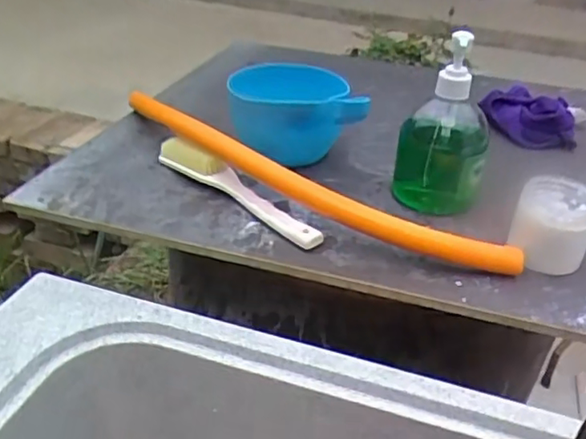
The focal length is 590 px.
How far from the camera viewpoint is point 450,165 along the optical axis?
597 millimetres

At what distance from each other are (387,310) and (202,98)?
0.43 metres

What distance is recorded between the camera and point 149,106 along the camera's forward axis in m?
0.71

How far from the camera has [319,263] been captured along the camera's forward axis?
51.2cm

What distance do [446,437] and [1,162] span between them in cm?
164.7

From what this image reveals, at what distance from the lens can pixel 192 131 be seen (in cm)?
60.8

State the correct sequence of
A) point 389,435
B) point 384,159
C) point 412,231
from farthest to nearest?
point 384,159 > point 412,231 > point 389,435

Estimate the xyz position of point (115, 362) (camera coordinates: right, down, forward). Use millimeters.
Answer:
(-148, 119, 497)

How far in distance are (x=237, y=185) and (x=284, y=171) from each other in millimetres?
75

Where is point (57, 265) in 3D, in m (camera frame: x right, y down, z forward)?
(-0.778, 0.152, 1.963)

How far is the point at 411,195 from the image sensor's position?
62.9 centimetres

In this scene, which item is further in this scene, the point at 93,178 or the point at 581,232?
the point at 93,178

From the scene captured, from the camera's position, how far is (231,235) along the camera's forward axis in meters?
0.55

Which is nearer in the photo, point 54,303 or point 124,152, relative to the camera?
point 54,303

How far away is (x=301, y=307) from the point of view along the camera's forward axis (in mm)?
592

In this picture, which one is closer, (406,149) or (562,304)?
(562,304)

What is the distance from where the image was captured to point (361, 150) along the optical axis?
0.72 meters

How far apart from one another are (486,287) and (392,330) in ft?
0.38

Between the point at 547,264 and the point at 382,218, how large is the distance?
16.3cm

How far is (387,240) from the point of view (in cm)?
51.8

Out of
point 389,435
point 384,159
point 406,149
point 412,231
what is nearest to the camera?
point 389,435

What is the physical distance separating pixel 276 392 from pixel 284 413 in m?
0.03

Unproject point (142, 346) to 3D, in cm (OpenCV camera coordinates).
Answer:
(-12.5, 10.5, 49.2)
